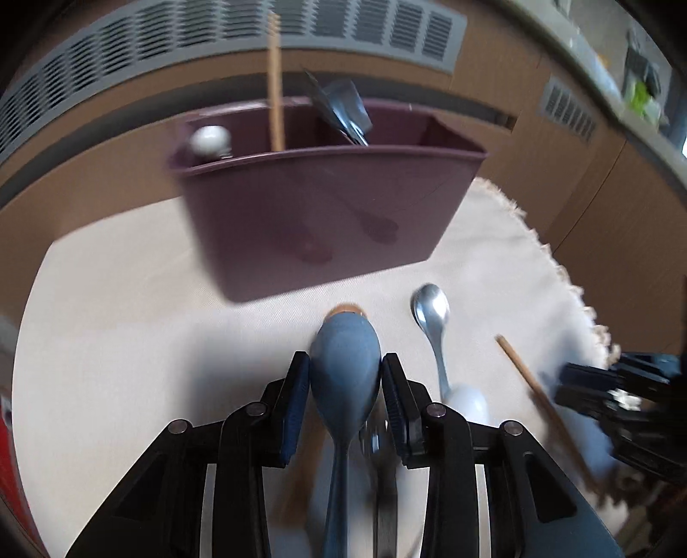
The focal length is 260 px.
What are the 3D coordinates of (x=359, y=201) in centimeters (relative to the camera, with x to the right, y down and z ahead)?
(0.8, -4.6, 13.4)

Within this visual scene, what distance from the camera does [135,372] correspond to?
0.415ft

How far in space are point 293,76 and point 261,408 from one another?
0.254 meters

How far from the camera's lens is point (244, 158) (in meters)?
0.090

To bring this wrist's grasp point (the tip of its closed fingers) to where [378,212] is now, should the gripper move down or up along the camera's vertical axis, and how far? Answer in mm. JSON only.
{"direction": "up", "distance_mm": 79}

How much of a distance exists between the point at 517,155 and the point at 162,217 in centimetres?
51.0

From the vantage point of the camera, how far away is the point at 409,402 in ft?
0.257

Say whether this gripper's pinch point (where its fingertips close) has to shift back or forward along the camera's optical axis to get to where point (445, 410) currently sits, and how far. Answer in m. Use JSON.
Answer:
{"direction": "back", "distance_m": 0.058}

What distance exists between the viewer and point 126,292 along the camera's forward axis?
0.156 m

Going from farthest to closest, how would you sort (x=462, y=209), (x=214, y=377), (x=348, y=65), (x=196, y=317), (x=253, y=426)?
1. (x=462, y=209)
2. (x=348, y=65)
3. (x=196, y=317)
4. (x=214, y=377)
5. (x=253, y=426)

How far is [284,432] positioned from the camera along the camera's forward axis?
6.8 cm

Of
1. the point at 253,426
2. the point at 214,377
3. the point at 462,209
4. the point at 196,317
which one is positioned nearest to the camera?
the point at 253,426

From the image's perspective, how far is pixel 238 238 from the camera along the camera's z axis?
12.3cm

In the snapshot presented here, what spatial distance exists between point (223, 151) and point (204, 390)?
0.143m

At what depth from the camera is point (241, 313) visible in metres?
0.165

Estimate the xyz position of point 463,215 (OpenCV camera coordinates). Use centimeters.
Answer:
(13.4, -8.3, 26.7)

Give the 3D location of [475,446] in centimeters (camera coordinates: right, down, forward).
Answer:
(3.9, 4.6, 6.1)

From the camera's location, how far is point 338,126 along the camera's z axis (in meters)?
0.139

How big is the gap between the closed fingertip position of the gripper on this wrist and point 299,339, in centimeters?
4.2

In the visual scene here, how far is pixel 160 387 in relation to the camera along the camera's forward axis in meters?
0.126

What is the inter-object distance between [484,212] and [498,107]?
0.163 m

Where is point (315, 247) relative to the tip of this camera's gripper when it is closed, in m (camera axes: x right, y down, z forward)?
(-0.016, -0.059, 0.021)

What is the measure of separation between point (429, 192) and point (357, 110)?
0.246ft

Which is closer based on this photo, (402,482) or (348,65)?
(402,482)

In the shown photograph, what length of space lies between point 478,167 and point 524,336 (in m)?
0.142

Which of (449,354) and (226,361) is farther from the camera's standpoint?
(449,354)
